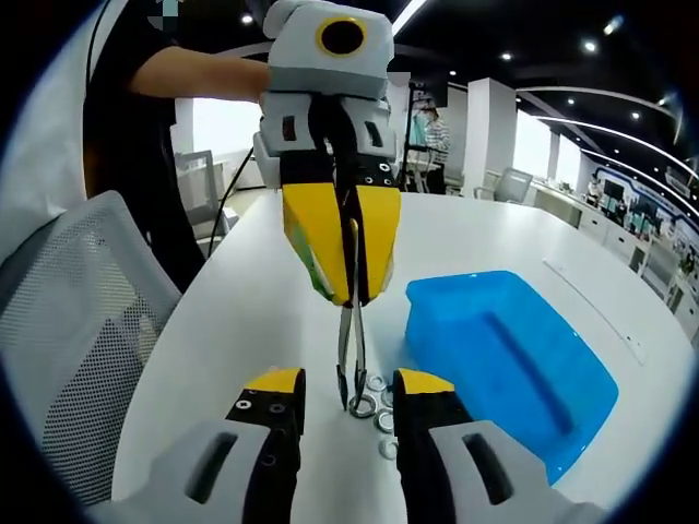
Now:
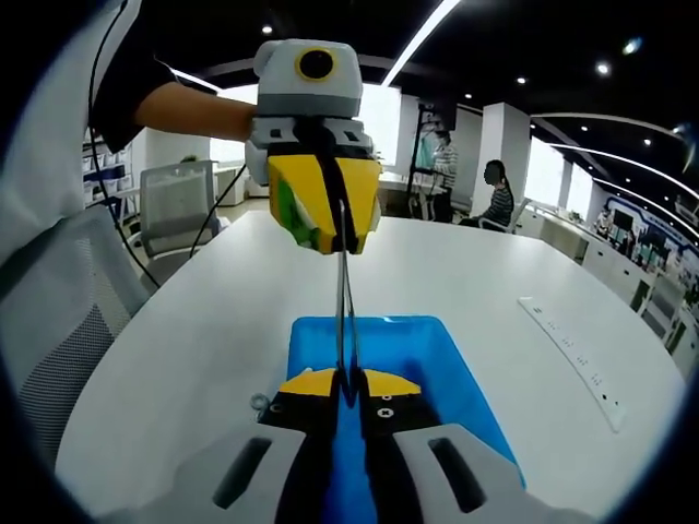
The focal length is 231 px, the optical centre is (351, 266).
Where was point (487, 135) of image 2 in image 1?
[474, 111]
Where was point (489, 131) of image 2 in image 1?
[476, 106]
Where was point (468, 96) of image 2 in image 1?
[452, 73]
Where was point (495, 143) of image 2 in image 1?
[482, 118]
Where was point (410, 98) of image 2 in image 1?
[397, 76]
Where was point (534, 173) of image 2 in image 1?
[522, 145]
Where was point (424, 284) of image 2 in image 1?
[466, 250]
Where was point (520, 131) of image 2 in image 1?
[506, 105]
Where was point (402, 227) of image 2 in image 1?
[421, 201]
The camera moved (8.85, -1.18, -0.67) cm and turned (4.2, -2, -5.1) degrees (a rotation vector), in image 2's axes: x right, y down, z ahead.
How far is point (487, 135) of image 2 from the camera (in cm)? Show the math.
Match in image 1: (474, 111)
Lens distortion: too large to triangulate
Depth by eye ≈ 316.3 cm
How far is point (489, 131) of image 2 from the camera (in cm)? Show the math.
Match in image 1: (476, 106)
Lens distortion: too large to triangulate
Depth by eye ≈ 306.8 cm
